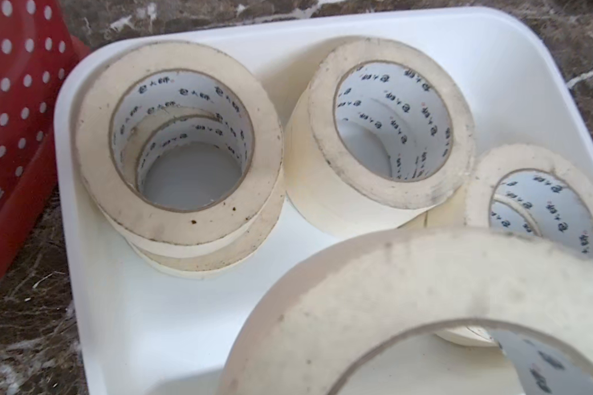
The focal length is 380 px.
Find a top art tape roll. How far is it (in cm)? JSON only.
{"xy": [384, 106], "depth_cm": 29.1}
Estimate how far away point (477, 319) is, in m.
0.080
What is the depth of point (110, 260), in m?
0.242
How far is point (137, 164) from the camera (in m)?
0.246
